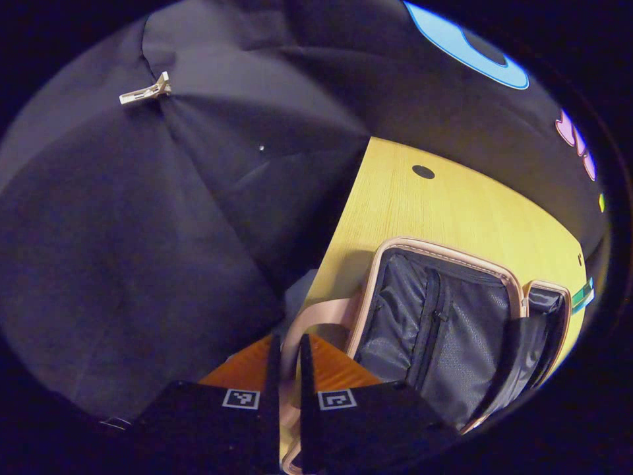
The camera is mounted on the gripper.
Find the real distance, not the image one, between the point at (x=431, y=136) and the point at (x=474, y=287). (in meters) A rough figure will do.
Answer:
0.44
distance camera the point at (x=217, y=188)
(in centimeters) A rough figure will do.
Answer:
42
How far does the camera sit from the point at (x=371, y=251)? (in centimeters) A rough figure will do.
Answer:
30
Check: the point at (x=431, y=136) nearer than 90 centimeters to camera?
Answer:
Yes.
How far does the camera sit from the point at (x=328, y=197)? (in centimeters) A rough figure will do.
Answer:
69
